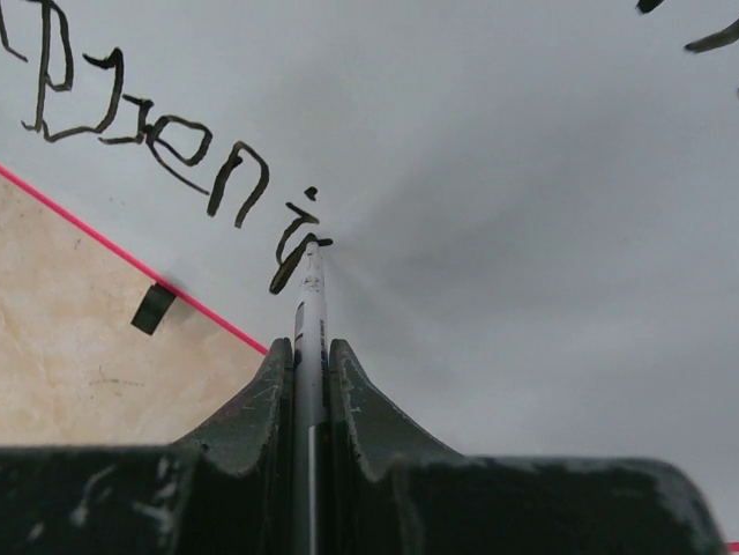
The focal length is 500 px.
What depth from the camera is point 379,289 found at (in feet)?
0.642

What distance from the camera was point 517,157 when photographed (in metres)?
0.140

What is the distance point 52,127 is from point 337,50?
14.2 centimetres

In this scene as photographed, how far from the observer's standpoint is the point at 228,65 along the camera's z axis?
0.499 feet

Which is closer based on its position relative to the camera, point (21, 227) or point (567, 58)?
point (567, 58)

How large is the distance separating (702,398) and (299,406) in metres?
0.146

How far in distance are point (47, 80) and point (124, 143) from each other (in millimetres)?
37

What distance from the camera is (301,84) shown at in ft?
0.482

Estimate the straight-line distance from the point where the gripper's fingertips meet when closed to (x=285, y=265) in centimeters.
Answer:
6.5

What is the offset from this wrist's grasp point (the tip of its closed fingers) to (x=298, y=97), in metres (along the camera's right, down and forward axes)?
(-0.006, -0.076, 0.003)

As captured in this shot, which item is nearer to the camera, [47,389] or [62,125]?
[62,125]

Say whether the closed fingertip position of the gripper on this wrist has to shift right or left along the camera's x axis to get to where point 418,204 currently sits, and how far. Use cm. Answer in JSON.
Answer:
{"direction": "right", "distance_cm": 3.1}

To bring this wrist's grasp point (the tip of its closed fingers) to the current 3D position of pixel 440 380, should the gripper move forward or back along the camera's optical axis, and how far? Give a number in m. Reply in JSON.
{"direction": "forward", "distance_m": 0.077}

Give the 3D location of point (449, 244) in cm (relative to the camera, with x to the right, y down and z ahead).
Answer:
(2.6, -1.1, 16.8)

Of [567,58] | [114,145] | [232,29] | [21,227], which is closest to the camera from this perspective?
[567,58]

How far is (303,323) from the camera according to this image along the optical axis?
0.146m

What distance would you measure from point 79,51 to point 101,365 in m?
0.183

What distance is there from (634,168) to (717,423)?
105mm

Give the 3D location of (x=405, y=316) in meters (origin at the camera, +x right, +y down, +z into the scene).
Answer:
(0.014, 0.015, 0.202)

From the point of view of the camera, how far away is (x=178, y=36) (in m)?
0.152

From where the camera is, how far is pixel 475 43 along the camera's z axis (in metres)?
0.124

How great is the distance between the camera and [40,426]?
282 mm

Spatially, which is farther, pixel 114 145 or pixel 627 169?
pixel 114 145

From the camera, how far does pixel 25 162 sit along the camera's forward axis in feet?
0.738

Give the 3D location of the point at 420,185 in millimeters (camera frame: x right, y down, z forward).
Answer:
(15, -28, 155)

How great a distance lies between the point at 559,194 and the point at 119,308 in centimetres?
24.5

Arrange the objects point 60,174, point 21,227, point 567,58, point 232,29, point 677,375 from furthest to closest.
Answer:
1. point 21,227
2. point 60,174
3. point 677,375
4. point 232,29
5. point 567,58
